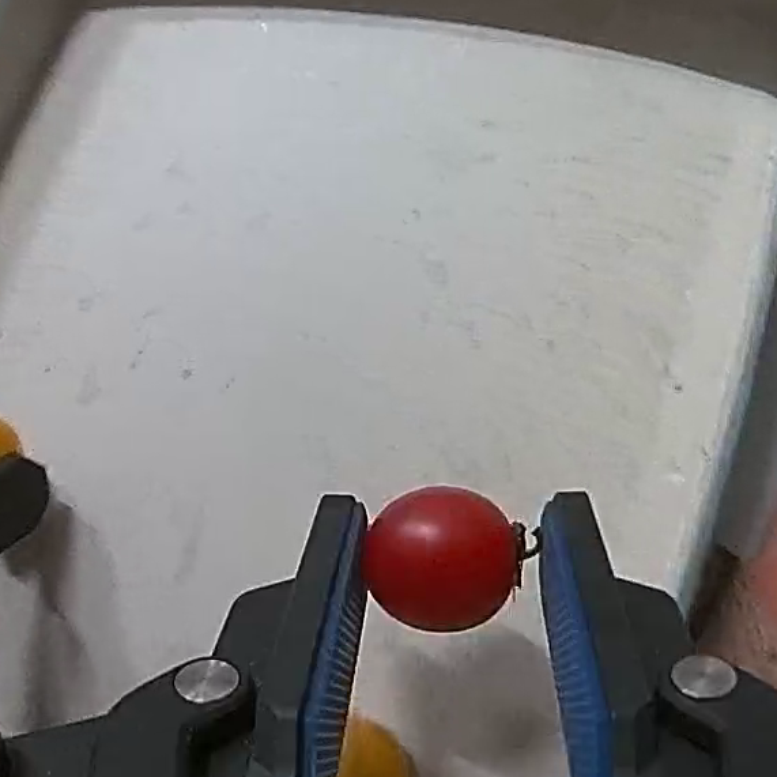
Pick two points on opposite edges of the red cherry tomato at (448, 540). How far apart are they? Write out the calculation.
Physical size ≈ 2.2 cm
Endpoints: (417, 631), (467, 489)
Apparent size = sqrt((467 - 417)^2 + (631 - 489)^2) = 151 px
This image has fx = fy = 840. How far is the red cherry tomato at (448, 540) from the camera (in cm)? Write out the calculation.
Distance from the camera = focal length * physical size / apparent size = 840 * 2.2 / 151 = 12.2 cm
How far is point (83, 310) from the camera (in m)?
0.193
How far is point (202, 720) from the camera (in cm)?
7.1
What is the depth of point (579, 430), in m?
0.155
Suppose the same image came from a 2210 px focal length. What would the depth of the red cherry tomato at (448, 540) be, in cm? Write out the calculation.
Distance from the camera = focal length * physical size / apparent size = 2210 * 2.2 / 151 = 32.2 cm
